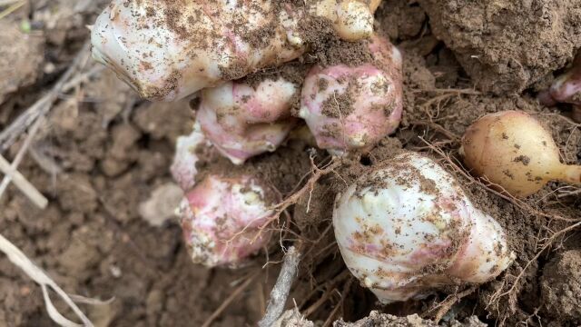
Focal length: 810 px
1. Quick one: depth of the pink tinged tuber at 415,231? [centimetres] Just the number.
30.9
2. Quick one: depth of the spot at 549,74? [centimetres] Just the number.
35.7
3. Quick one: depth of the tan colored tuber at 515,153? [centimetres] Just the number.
31.8
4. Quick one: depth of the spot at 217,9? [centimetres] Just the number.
32.6
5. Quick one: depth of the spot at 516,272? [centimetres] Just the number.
33.5
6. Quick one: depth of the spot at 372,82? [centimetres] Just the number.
33.6
